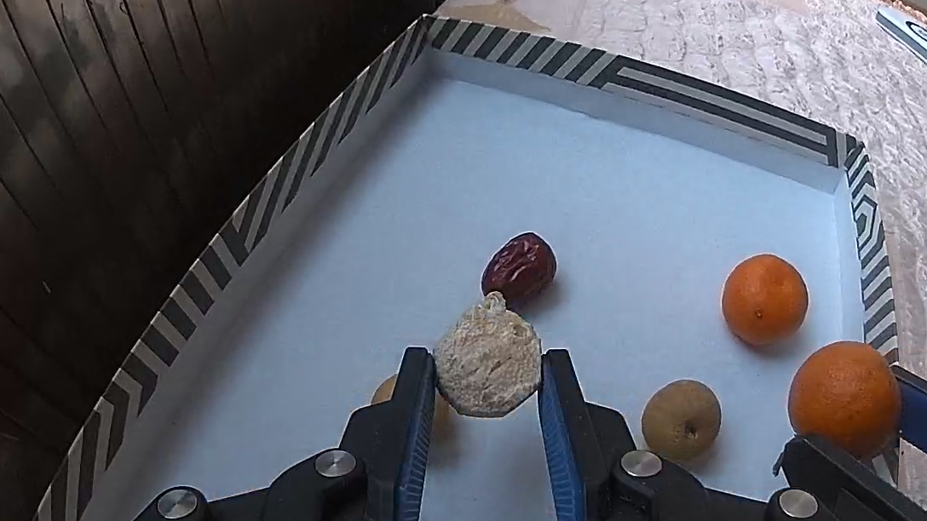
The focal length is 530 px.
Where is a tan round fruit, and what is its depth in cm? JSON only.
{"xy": [681, 420], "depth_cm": 13.3}
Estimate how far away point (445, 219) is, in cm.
20.5
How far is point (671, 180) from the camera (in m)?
0.220
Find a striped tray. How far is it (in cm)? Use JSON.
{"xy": [285, 188], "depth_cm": 18.1}
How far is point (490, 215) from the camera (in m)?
0.206
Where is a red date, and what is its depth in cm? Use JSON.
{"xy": [520, 266], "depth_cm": 17.0}
